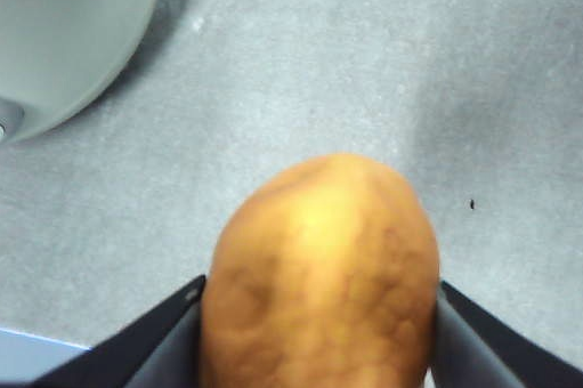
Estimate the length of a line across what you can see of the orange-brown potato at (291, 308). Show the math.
Actual size ≈ 4.9 cm
Opposite edges: (202, 305), (433, 315)
Apparent size = √((433 − 202)² + (315 − 305)²) = 231 px
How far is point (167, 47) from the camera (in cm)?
33.5
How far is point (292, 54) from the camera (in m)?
0.323
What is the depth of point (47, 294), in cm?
33.6
